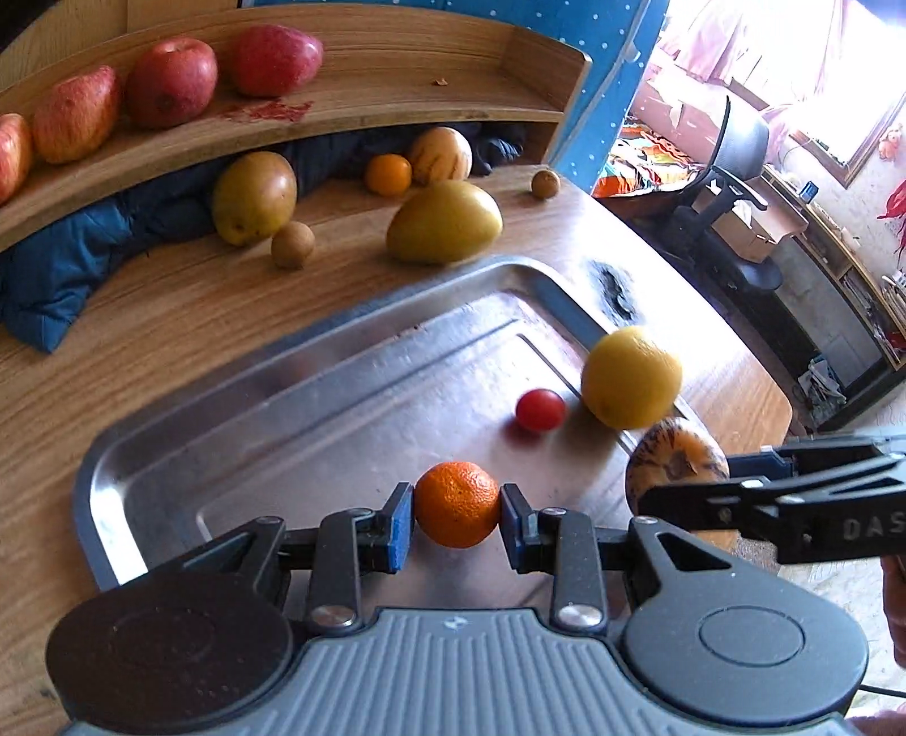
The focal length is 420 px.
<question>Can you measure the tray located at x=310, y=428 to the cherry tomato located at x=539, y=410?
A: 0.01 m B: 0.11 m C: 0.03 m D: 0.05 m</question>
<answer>B</answer>
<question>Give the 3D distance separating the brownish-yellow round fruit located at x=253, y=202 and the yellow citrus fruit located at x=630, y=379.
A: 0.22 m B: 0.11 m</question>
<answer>A</answer>
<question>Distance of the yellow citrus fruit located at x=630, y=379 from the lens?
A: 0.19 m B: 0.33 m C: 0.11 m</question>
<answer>A</answer>
